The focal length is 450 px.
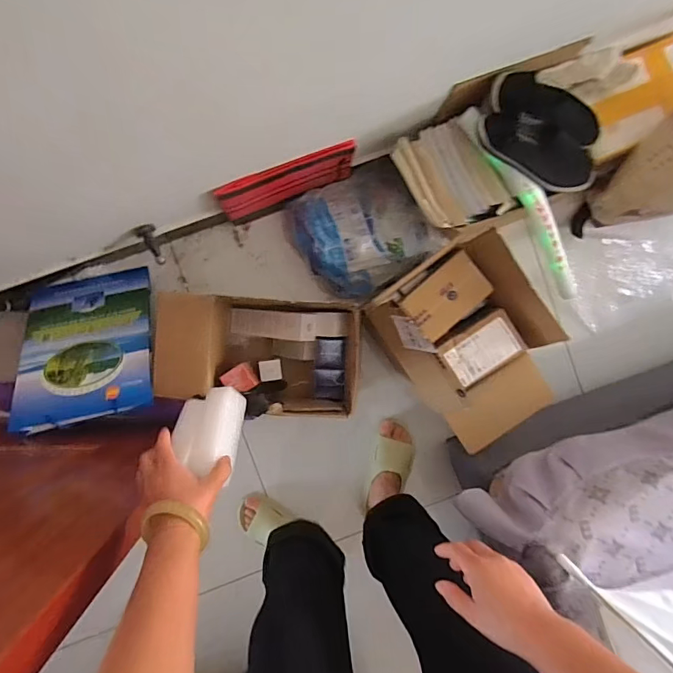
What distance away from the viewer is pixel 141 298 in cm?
96.5

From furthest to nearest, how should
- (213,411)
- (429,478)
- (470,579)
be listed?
1. (429,478)
2. (213,411)
3. (470,579)

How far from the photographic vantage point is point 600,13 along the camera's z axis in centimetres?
93.8

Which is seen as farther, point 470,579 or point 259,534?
point 259,534

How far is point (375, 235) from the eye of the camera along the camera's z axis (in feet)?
3.223

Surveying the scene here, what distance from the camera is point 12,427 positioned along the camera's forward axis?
82.7cm

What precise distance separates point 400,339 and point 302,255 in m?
0.330

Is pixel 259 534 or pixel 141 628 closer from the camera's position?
pixel 141 628

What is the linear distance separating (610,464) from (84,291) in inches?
41.49

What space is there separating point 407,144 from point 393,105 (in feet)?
0.778

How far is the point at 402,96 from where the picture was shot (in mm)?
1035

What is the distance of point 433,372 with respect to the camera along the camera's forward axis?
85.2 centimetres

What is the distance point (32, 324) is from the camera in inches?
36.82

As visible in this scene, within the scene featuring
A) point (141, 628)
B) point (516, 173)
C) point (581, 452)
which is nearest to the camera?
point (141, 628)

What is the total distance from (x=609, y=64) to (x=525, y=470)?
74.4 centimetres

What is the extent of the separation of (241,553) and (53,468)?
45.8cm

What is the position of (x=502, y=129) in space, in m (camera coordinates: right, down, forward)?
(0.308, -0.386, 0.851)

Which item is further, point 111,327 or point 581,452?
point 111,327

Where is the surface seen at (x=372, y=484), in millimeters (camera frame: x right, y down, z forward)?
(82, 337, 1022)

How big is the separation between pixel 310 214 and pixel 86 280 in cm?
52.2

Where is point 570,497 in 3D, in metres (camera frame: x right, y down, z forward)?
(0.350, 0.241, 0.679)

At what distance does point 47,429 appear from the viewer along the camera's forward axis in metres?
0.819

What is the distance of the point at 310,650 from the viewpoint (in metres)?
0.595
